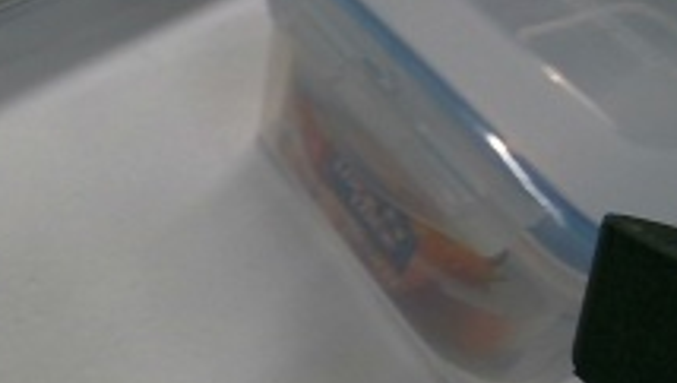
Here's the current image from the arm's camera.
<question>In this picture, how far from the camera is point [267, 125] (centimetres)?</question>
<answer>21.1 cm</answer>
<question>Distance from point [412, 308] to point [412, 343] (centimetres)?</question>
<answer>0.9 cm</answer>
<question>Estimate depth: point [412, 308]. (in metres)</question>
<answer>0.181 m</answer>
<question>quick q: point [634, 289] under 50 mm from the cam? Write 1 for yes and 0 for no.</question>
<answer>0</answer>
